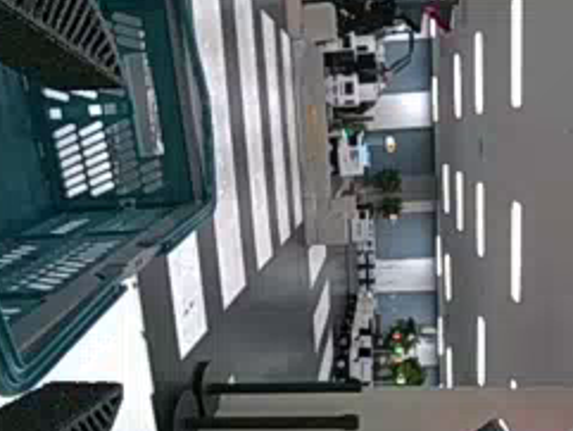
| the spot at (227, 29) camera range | 12.3 feet |
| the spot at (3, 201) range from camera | 1.4 feet |
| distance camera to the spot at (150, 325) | 7.7 feet |
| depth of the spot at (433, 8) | 19.6 feet |
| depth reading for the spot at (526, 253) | 19.0 feet |
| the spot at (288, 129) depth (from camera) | 19.3 feet |
